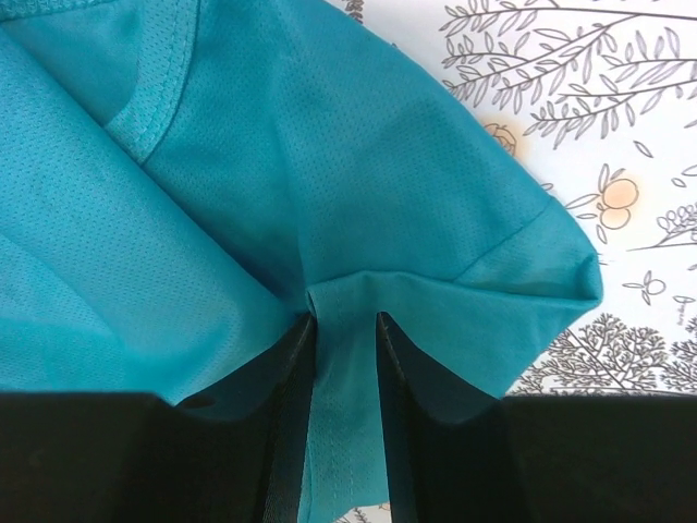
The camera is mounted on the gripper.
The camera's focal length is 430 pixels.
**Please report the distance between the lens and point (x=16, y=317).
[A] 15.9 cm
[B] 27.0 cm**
A

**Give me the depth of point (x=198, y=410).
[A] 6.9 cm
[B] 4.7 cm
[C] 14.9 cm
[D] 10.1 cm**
A

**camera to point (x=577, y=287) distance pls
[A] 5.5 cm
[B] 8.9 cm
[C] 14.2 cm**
C

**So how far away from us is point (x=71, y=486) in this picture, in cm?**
3.0 cm

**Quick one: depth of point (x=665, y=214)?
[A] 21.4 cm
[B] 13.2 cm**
B

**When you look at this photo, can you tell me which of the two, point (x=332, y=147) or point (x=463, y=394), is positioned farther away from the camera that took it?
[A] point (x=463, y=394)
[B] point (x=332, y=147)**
B

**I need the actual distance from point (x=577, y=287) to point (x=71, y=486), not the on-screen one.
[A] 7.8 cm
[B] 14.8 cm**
B

